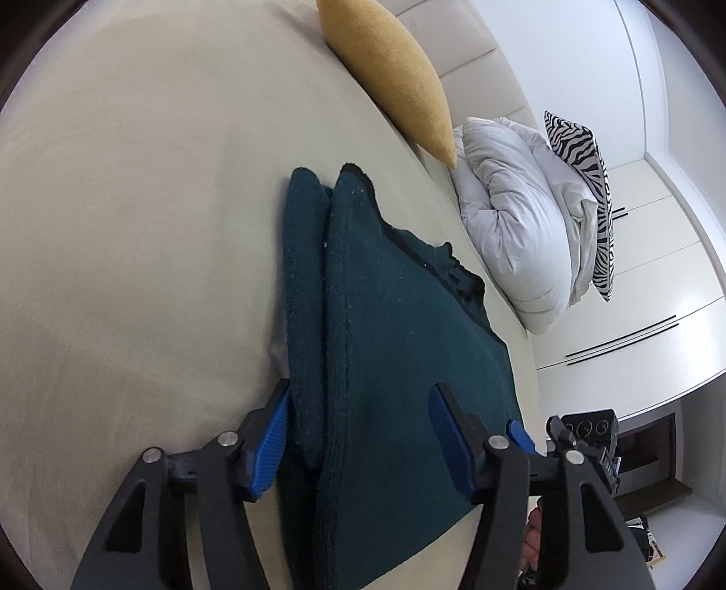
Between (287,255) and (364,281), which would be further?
(364,281)

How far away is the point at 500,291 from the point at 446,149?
0.394m

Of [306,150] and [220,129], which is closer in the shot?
[220,129]

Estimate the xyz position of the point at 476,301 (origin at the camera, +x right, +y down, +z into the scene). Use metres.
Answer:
(0.168, -0.013, 0.398)

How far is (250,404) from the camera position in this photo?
10.0 centimetres

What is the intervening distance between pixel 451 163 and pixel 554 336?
1.844 meters

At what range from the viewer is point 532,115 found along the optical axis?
124.8 cm

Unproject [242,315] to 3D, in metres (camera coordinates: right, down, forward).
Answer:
(-0.052, 0.002, 0.111)

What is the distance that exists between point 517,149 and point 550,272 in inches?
13.55

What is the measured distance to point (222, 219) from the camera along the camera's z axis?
0.372 feet

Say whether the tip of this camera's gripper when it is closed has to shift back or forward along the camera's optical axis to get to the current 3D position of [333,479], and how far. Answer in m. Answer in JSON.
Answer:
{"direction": "back", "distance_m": 0.030}

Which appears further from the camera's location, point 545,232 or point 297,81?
point 545,232

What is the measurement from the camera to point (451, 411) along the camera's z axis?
9.4 centimetres

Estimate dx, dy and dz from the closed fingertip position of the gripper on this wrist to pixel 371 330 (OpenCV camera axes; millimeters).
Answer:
(4, -24, 23)

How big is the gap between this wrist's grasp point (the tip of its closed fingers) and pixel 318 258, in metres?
0.067

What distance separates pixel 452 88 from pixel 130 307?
5.816 feet

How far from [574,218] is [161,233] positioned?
809 mm

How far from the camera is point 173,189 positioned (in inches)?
3.71

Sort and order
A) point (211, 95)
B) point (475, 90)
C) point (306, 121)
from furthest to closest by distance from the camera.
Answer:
point (475, 90) > point (306, 121) > point (211, 95)

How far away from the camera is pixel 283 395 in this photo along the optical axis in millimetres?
102

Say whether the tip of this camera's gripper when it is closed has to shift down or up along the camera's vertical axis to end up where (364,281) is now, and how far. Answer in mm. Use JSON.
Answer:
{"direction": "up", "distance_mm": 52}

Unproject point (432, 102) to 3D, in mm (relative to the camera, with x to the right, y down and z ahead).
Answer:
(119, -371, 384)

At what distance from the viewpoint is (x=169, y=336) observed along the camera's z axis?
83 millimetres

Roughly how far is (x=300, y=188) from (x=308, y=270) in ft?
0.182

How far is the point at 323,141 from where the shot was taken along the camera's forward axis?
206mm

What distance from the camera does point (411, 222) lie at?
30.5cm

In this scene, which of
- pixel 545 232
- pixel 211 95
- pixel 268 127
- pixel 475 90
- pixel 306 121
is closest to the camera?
pixel 211 95
